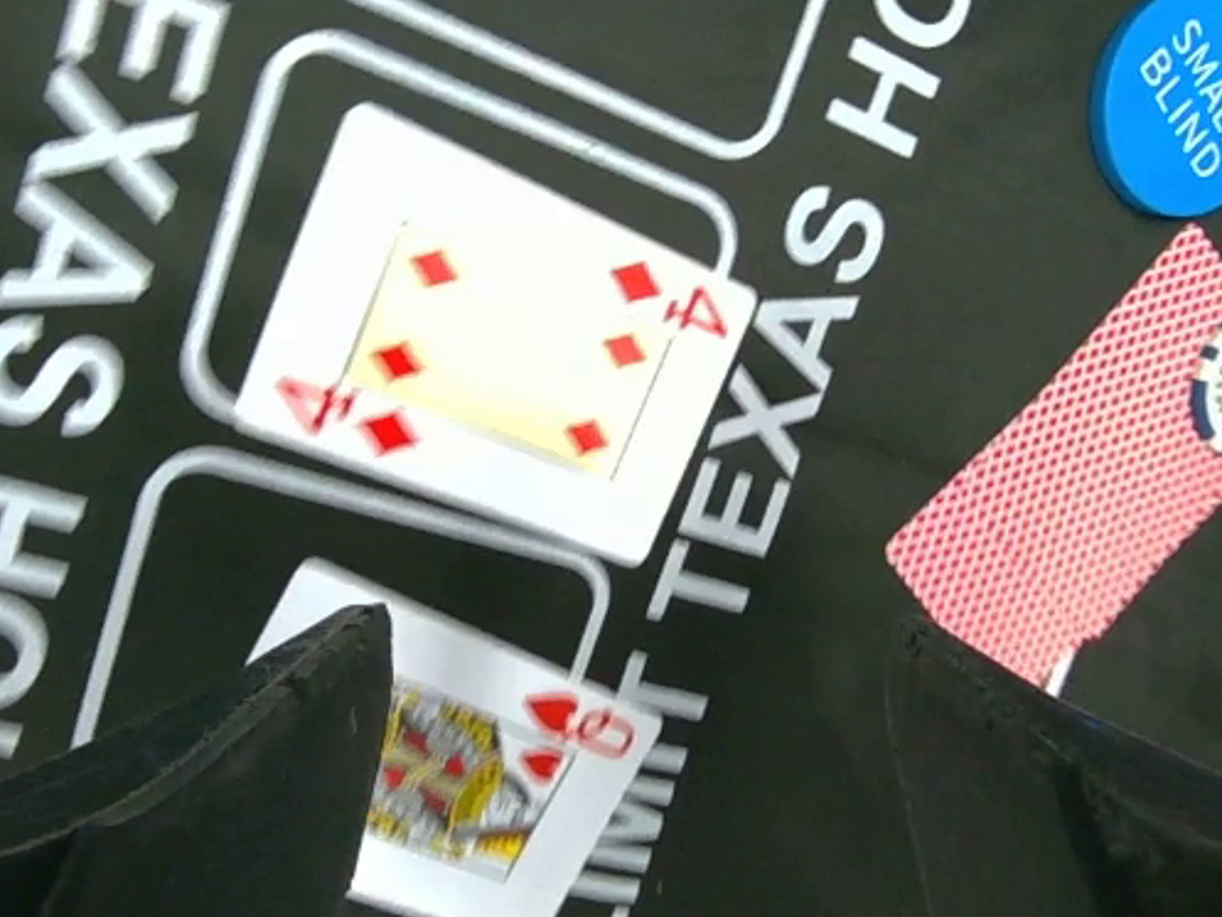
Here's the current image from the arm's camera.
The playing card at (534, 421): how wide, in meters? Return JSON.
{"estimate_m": 0.088}

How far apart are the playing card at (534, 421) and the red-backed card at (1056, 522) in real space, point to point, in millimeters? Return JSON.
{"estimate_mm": 134}

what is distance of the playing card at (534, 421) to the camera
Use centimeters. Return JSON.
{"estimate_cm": 21.5}

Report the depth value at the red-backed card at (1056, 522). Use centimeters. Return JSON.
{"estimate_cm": 26.2}

